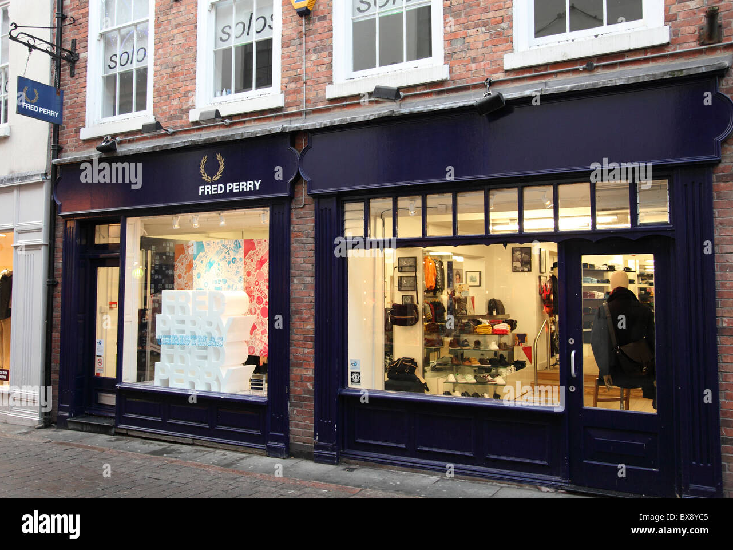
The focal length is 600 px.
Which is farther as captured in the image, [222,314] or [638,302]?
[222,314]

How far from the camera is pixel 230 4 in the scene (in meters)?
8.43

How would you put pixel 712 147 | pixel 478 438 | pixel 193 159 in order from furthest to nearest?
pixel 193 159 > pixel 478 438 > pixel 712 147

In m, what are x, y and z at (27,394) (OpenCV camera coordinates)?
(-5.52, 1.94, 9.78)

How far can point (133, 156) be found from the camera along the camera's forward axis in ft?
29.1

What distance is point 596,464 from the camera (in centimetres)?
599

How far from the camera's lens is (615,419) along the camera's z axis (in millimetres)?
5951

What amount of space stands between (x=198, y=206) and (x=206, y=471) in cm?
354

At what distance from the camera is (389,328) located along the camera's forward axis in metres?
7.43

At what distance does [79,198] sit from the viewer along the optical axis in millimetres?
9396

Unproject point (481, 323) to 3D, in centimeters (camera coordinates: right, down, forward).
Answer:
(135, 56, 705)

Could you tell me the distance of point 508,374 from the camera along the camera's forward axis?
22.5 ft

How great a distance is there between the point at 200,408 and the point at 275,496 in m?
2.61

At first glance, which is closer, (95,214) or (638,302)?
(638,302)

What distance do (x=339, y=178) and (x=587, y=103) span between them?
287cm

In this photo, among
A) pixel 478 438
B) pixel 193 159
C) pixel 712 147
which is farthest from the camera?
pixel 193 159

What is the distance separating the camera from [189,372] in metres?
8.49

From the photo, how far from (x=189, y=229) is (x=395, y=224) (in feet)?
10.9

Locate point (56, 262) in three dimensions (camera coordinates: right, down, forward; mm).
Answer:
(-5062, -205, 9801)

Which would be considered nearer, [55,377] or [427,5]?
[427,5]

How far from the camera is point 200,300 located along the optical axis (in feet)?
27.9

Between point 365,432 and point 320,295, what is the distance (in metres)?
1.73

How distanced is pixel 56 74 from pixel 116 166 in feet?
7.45
